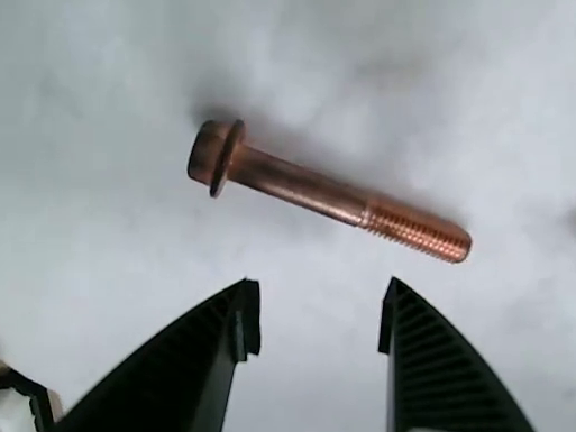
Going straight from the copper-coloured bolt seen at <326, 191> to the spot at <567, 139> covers 0.061 m.
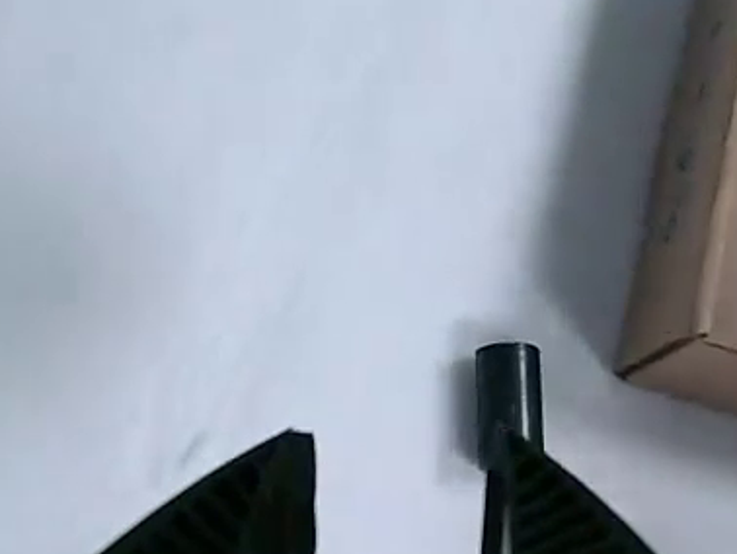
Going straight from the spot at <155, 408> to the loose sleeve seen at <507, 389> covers 0.100 m.
